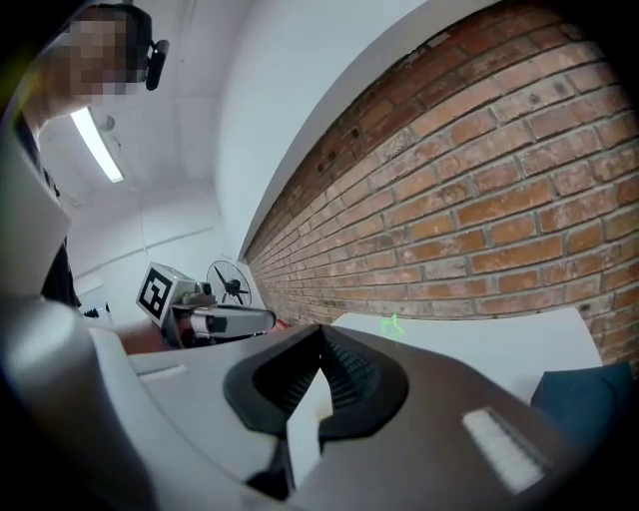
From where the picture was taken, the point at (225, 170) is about 53.1 inches away.
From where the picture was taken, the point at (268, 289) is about 72.5 inches away.
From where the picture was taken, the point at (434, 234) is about 12.9 inches away.
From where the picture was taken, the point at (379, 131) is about 13.3 inches away.
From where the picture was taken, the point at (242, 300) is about 75.5 inches away.
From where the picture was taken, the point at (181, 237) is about 79.6 inches away.
